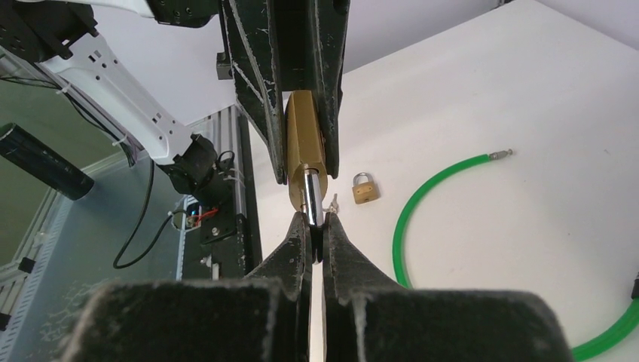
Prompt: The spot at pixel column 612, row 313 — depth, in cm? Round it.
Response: 34 centimeters

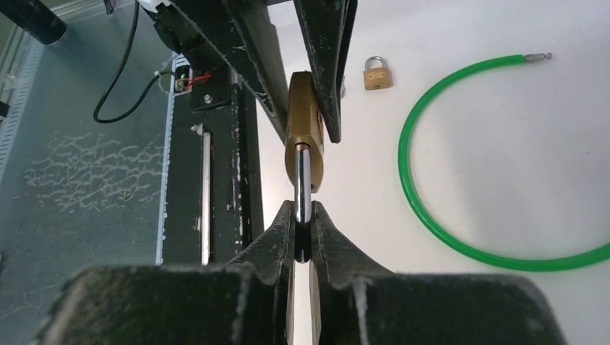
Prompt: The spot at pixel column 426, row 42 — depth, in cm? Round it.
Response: 48 centimeters

